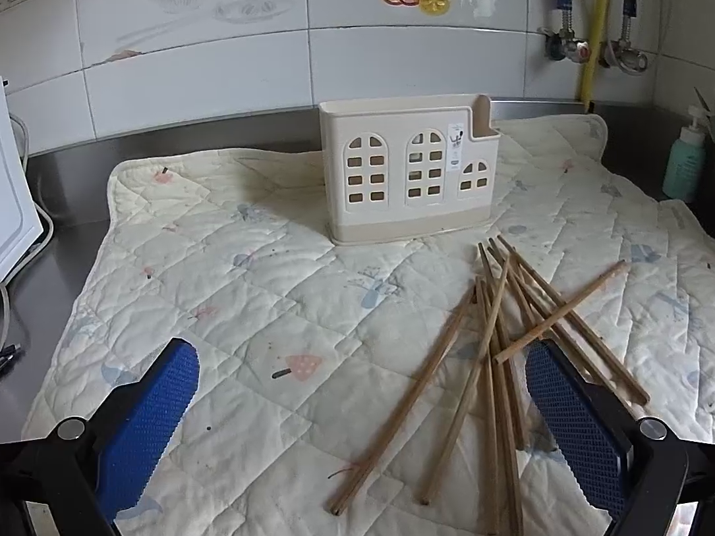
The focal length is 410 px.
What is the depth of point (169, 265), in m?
0.407
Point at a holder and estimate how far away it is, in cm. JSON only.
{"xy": [405, 172], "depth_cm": 41.0}
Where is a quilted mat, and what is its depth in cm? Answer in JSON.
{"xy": [254, 303], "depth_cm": 35.0}
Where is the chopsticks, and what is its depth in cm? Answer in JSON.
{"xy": [491, 363], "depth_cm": 27.8}
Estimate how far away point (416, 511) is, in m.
0.185
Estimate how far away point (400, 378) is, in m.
0.275
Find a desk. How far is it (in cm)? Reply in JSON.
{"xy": [56, 224], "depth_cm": 51.4}
